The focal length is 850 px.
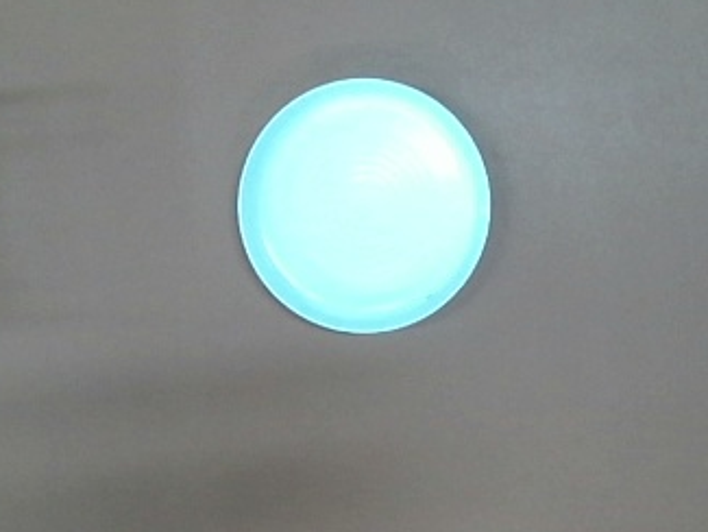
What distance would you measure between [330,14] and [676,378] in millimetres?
375

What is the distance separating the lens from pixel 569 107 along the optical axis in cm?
62.4

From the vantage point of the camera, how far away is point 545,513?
64.4 cm

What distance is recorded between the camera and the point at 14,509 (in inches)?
26.03

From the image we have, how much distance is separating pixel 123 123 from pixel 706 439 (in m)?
0.503

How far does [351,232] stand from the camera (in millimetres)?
632

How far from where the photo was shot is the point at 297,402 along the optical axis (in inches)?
25.48

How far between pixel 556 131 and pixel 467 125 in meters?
0.066

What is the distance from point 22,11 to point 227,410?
0.333 meters

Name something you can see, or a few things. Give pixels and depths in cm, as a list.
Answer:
- plate (364, 208): 63.0 cm

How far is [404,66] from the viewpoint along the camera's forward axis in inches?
24.72

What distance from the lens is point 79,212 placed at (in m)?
0.645

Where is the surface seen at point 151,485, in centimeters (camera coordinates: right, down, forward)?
(-16.0, 17.3, 65.5)

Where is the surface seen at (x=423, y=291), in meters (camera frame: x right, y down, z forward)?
(0.052, 0.019, 0.628)

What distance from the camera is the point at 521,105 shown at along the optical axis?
0.626 m
